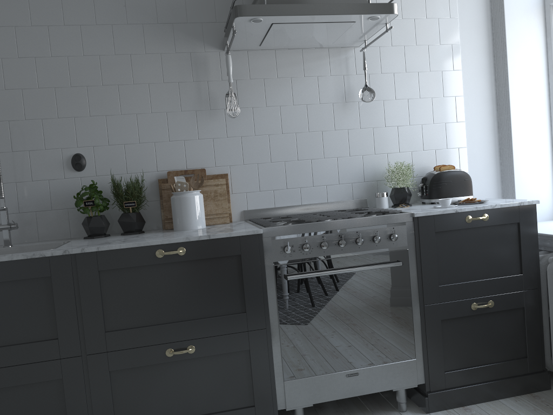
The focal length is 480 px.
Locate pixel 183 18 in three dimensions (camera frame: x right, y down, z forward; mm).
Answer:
(-532, -1084, 2751)

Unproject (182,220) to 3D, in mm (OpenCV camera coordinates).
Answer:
(-498, 67, 2531)

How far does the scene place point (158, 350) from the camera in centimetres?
218

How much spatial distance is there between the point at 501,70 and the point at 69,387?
3084 mm

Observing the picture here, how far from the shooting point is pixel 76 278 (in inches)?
82.8

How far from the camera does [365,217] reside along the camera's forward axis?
93.3 inches

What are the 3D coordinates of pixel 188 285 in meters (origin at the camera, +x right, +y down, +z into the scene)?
(-0.41, 0.36, 2.21)

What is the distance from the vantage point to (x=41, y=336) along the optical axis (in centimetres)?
209

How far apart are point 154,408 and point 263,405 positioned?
0.51 m

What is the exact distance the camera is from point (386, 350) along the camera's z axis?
2412 mm

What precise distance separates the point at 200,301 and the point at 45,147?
1258mm

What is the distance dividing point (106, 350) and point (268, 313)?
749 mm

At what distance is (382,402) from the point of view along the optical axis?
261 centimetres

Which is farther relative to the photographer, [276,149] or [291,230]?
[276,149]

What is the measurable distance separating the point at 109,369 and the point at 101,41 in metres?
1.74

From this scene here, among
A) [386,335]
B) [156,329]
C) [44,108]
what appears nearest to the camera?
[156,329]

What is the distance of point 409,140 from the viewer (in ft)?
10.0

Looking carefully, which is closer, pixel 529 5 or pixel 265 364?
pixel 265 364

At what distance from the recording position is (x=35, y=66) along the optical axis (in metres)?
2.60

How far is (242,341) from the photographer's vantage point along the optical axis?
2.26m

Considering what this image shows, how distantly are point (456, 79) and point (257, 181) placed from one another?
1.47m

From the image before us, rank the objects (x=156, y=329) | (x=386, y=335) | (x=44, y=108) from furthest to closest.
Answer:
(x=44, y=108) → (x=386, y=335) → (x=156, y=329)

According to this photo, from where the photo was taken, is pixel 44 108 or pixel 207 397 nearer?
pixel 207 397
